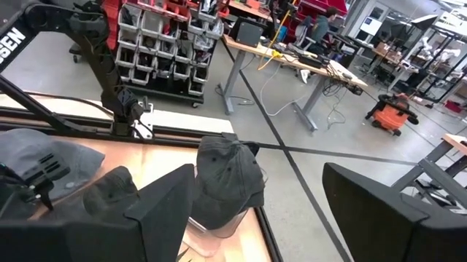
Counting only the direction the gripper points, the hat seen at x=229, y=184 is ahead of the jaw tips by 348mm.
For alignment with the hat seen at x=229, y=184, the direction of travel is left.
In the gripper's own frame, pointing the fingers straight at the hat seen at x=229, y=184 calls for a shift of 22mm left and 233mm down.
